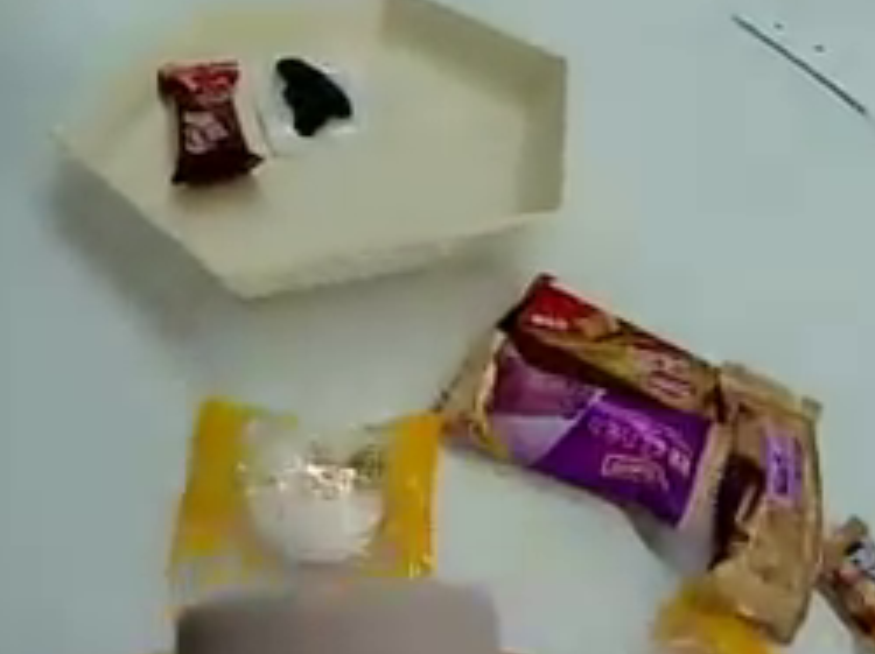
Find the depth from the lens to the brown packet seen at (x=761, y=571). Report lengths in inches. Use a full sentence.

The brown packet seen at (x=761, y=571) sits 6.9 in from the camera.

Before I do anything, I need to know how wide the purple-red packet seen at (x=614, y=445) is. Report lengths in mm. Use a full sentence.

The real-world width of the purple-red packet seen at (x=614, y=445) is close to 29 mm.

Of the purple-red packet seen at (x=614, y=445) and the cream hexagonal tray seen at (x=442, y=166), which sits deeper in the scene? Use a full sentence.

Ranking the purple-red packet seen at (x=614, y=445) and the cream hexagonal tray seen at (x=442, y=166) by depth, the farther comes out as the cream hexagonal tray.

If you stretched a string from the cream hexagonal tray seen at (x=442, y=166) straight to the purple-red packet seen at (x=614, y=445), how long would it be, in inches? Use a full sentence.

From the cream hexagonal tray seen at (x=442, y=166) to the purple-red packet seen at (x=614, y=445) it is 5.7 in.

